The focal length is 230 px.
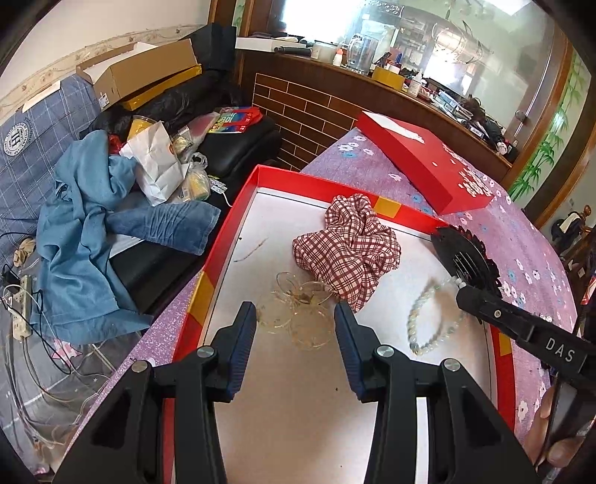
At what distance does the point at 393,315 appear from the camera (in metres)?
0.15

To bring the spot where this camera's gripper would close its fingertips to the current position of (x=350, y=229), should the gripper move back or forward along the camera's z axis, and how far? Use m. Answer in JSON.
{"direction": "forward", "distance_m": 0.022}

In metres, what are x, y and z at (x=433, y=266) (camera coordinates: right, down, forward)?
(0.133, 0.017, 0.193)

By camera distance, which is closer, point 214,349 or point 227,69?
point 214,349

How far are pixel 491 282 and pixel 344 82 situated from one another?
2.460 ft

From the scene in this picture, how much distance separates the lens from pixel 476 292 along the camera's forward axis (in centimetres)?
12.3

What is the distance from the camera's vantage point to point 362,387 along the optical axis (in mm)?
66

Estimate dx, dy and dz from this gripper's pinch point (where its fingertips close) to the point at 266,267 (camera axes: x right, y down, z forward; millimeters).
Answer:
(-20, -22, 28)

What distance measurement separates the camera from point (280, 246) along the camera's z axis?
172mm

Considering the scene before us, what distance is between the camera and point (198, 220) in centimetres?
57.5

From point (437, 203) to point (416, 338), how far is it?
0.683 feet

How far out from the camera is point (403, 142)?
0.30m

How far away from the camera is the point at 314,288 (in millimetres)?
129

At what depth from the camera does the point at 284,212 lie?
0.19 m

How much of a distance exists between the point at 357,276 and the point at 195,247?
55.1 centimetres

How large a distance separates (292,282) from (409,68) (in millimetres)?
849

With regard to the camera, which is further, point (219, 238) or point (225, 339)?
point (219, 238)

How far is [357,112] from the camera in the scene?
663 mm

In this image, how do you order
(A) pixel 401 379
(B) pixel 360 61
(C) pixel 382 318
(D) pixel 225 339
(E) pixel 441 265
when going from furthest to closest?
(B) pixel 360 61, (E) pixel 441 265, (C) pixel 382 318, (D) pixel 225 339, (A) pixel 401 379

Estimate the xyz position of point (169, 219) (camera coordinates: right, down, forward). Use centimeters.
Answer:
(-33.5, -8.0, 53.8)

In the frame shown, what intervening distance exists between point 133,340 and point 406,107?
3.622 ft

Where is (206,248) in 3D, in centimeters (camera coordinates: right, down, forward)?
(-25.6, -0.1, 61.9)

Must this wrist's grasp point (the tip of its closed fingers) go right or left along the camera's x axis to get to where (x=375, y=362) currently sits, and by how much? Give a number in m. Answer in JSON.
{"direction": "right", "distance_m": 0.029}

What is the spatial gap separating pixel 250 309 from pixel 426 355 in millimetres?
133

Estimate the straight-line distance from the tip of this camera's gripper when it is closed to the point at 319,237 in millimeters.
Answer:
49

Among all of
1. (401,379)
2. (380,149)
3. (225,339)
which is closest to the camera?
(401,379)

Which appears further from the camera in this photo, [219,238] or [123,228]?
[123,228]
